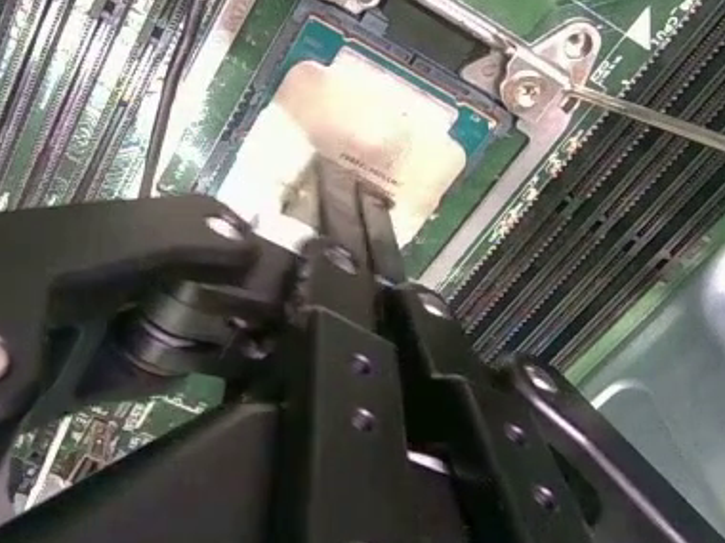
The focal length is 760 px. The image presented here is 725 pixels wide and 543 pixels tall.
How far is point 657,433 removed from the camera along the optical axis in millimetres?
186

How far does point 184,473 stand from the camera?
0.07 m

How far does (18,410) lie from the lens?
64 mm

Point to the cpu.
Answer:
[338, 115]

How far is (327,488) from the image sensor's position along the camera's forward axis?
0.07 metres

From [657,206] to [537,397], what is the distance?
0.08m

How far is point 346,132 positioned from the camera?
15.7 centimetres

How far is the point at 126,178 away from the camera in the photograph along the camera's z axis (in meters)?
0.17

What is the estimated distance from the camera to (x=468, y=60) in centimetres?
15.7

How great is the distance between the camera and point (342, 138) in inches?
6.21

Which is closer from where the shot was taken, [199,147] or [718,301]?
[199,147]

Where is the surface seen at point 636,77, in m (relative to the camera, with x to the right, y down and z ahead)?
(0.057, -0.041, 0.164)

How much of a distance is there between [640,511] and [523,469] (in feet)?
0.08

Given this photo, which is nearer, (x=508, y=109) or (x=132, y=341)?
(x=132, y=341)

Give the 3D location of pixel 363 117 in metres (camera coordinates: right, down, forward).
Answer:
(0.000, -0.032, 0.155)

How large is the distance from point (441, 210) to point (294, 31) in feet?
0.18

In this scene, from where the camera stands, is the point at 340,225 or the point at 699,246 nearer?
the point at 340,225

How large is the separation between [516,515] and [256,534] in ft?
0.10
